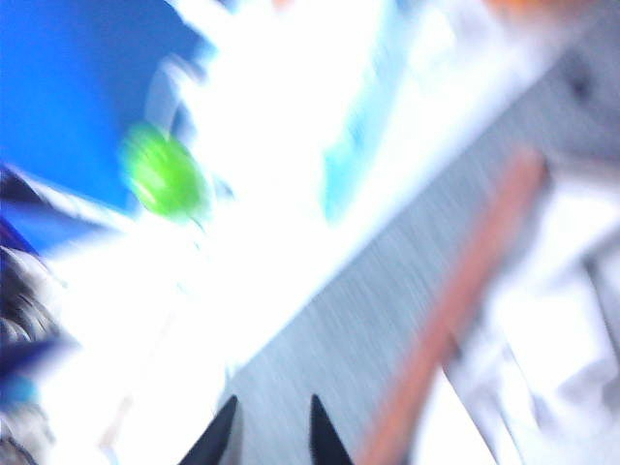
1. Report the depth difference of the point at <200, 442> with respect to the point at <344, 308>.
-20.0 centimeters.
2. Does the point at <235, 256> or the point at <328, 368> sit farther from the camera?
The point at <235, 256>.
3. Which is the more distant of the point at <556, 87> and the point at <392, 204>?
The point at <392, 204>.
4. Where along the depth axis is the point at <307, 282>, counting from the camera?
35.4 centimeters.
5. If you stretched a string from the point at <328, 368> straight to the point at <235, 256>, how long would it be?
21.5 centimeters.
